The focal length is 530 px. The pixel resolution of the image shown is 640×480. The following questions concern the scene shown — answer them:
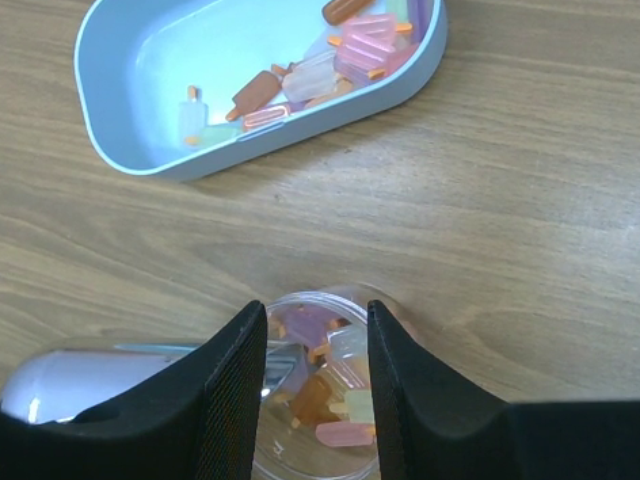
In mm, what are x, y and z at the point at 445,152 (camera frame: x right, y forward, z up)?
(62, 260, 43)

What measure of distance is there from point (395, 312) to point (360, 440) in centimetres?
6.3

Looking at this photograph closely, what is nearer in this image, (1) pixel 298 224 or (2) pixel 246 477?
(2) pixel 246 477

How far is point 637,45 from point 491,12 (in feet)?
0.219

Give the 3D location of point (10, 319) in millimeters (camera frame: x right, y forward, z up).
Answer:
(-207, 359, -53)

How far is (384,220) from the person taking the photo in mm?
270

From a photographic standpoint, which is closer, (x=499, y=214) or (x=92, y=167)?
(x=499, y=214)

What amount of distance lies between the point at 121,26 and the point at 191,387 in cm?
26.7

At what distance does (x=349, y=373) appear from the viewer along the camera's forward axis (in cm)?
25.1

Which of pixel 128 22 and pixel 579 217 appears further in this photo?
pixel 128 22

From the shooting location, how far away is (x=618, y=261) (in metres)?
0.233

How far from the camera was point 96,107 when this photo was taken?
0.288m

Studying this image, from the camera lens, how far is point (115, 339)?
0.328 m

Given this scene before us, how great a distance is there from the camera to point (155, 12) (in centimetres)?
29.9

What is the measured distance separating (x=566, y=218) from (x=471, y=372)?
0.085 m

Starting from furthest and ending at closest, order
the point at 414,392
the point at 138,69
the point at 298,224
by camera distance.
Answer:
the point at 138,69 → the point at 298,224 → the point at 414,392

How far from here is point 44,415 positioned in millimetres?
180

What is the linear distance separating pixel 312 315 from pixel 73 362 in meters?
0.102

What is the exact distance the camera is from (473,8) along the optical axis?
10.06 inches

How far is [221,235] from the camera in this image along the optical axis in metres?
0.303

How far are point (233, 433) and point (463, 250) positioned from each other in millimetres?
180

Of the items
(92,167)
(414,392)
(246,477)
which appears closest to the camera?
(414,392)

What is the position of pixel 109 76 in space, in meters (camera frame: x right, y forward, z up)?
(-0.118, 0.301, 0.092)
